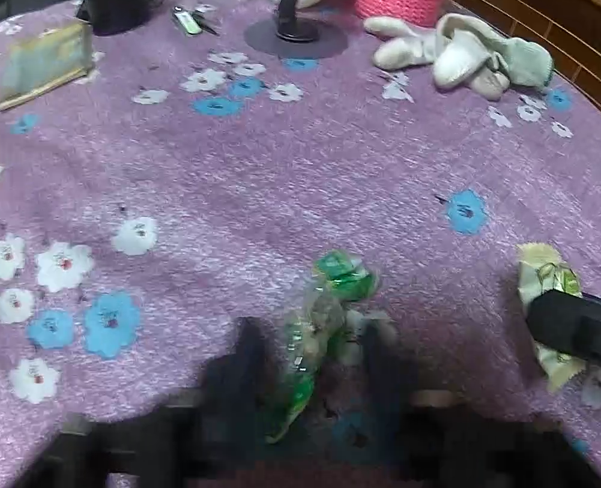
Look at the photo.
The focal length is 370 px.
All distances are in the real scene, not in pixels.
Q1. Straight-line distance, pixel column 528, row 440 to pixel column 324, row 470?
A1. 6.6 centimeters

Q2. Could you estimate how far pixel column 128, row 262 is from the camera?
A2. 13.6 centimeters

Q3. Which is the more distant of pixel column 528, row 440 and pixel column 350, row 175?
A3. pixel column 350, row 175

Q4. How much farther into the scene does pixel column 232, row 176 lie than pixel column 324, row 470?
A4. 6.3 centimeters

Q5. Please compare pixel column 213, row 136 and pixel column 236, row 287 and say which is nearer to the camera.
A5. pixel column 236, row 287

